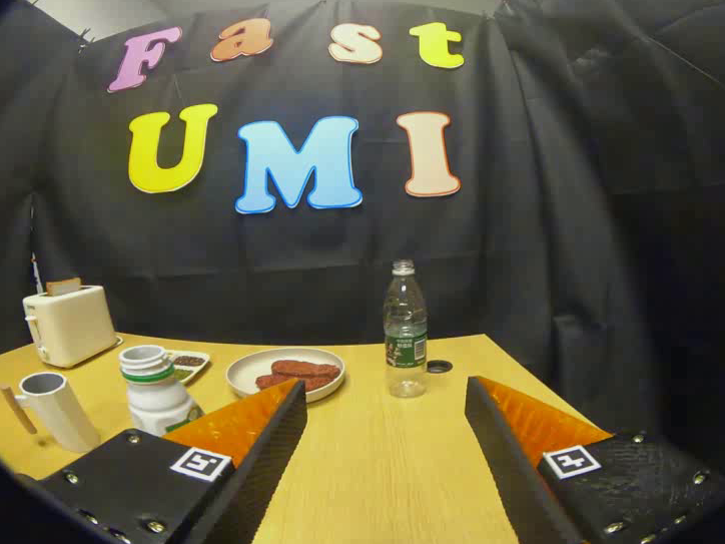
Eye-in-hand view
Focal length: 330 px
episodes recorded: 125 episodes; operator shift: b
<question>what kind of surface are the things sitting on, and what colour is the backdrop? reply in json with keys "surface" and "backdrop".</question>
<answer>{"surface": "light wooden table", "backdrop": "black"}</answer>
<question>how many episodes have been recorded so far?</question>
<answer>125 episodes have been recorded so far.</answer>
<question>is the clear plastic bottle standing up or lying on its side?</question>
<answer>it's standing upright.</answer>
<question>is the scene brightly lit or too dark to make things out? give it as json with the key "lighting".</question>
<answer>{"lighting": "brightly lit"}</answer>
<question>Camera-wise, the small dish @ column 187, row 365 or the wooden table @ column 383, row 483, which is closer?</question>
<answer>wooden table</answer>
